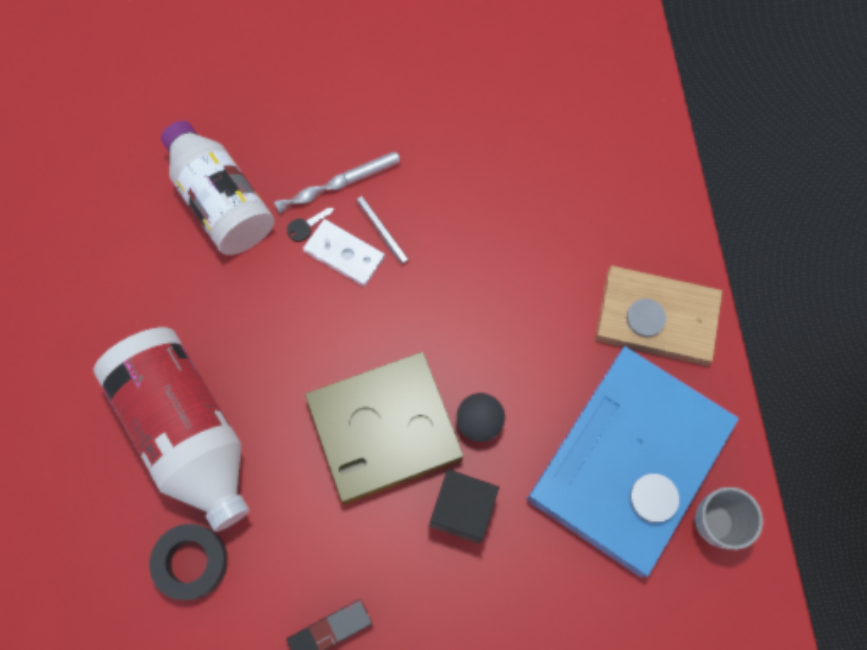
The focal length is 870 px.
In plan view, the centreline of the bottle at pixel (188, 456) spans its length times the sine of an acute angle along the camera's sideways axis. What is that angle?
38°.
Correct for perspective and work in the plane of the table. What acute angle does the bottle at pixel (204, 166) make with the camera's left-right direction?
55°.
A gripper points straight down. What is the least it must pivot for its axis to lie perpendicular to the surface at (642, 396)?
0°.
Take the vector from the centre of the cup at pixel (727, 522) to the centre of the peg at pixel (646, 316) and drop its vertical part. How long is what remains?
0.17 meters.
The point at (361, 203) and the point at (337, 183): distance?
0.03 meters.
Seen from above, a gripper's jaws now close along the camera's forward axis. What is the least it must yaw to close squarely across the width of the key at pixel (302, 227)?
26°.
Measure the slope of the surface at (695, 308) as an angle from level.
0°.
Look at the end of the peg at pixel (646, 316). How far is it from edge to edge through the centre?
0.03 meters.
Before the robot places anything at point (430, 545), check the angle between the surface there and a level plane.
0°.
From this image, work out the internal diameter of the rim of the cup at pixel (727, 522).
0.04 meters.
